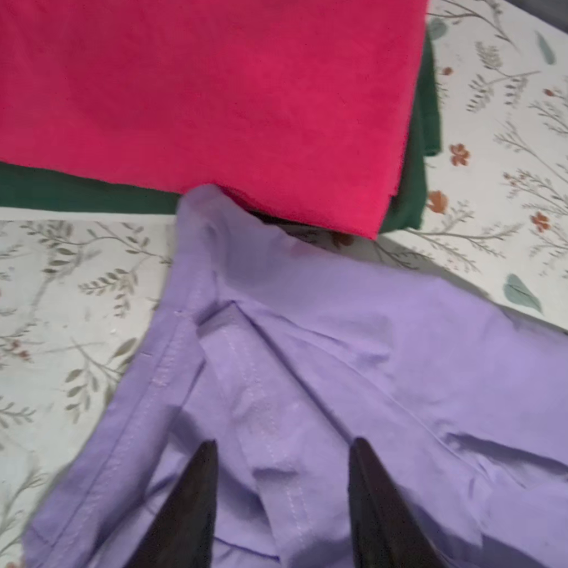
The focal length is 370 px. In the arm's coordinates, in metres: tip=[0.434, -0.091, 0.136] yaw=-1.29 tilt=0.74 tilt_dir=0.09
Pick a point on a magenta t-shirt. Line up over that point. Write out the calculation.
Magenta t-shirt: pixel (163, 48)
Going straight down, the gripper lands at: (241, 404)
Error right in the image ≈ -0.044 m
Error up in the image ≈ 0.148 m
Image right, in the arm's axes = (cos(yaw), sin(yaw)) = (cos(-1.29), sin(-1.29)) = (0.277, -0.961)
Image up, in the arm's axes = (-sin(yaw), cos(yaw)) = (0.961, 0.277)
Move = error right × image right + error up × image up = -0.044 × (0.277, -0.961) + 0.148 × (0.961, 0.277) = (0.130, 0.083) m
Target = tip + move = (0.434, -0.091) + (0.130, 0.083) = (0.564, -0.008) m
Length of the move = √(0.130² + 0.083²) = 0.154 m
Lined up before the move (within 0.02 m)? 0.154 ≥ 0.02, so no
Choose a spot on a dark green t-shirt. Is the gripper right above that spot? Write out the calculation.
Dark green t-shirt: pixel (36, 192)
Going straight down, the gripper lands at: (241, 404)
Error right in the image ≈ -0.101 m
Error up in the image ≈ 0.094 m
Image right, in the arm's axes = (cos(yaw), sin(yaw)) = (cos(-1.29), sin(-1.29)) = (0.277, -0.961)
Image up, in the arm's axes = (-sin(yaw), cos(yaw)) = (0.961, 0.277)
Move = error right × image right + error up × image up = -0.101 × (0.277, -0.961) + 0.094 × (0.961, 0.277) = (0.062, 0.123) m
Target = tip + move = (0.434, -0.091) + (0.062, 0.123) = (0.496, 0.032) m
Length of the move = √(0.062² + 0.123²) = 0.138 m
Lined up (within 0.02 m)? 0.138 ≥ 0.02, so no
